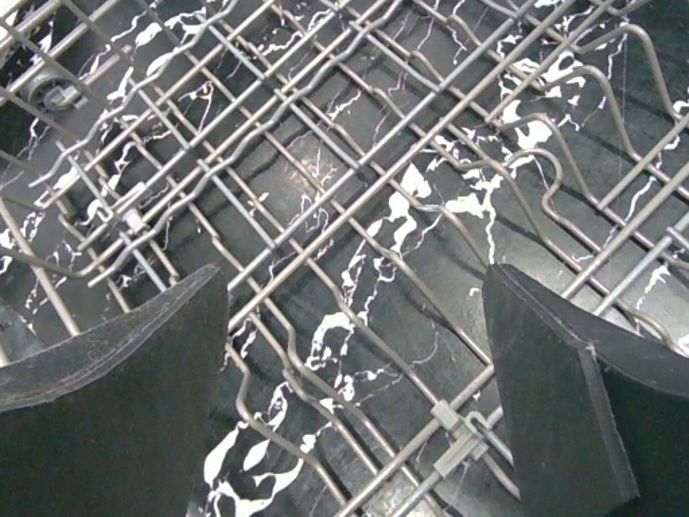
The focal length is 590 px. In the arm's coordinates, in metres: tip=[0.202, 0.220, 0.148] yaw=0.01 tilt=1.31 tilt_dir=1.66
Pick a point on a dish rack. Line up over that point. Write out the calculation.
Dish rack: at (349, 120)
Spot straight below the gripper: (437, 356)
Gap right in the image ≈ -0.041 m
Gap up in the image ≈ 0.129 m
Image right, in the arm's axes = (cos(yaw), sin(yaw)) = (cos(0.01), sin(0.01)) = (1.000, 0.010)
Image up, in the arm's axes = (-sin(yaw), cos(yaw)) = (-0.010, 1.000)
Move = gap right × image right + gap up × image up = -0.041 × (1.000, 0.010) + 0.129 × (-0.010, 1.000) = (-0.042, 0.129) m
Target = tip + move = (0.202, 0.220) + (-0.042, 0.129) = (0.160, 0.349) m
Distance to move = √((-0.042)² + 0.129²) = 0.136 m
Already lined up (within 0.02 m)? 0.136 ≥ 0.02, so no
